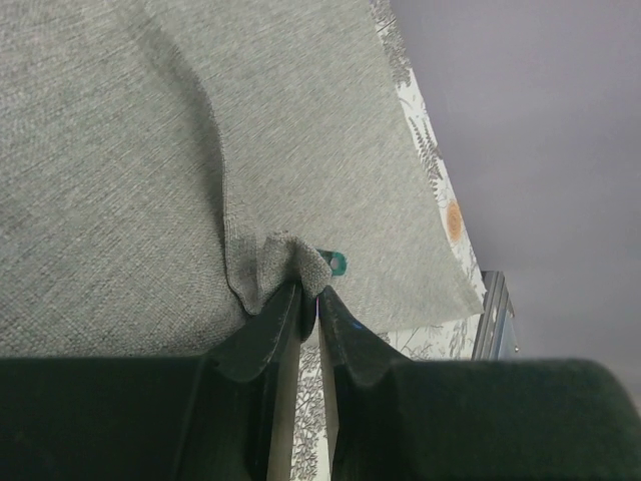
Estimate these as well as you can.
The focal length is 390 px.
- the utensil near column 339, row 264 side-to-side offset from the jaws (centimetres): right: 1.5
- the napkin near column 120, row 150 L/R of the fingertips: left
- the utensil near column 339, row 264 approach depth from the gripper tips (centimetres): 4.1
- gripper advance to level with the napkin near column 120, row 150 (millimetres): 18
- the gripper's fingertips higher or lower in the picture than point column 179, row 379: higher
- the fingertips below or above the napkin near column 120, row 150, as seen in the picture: below
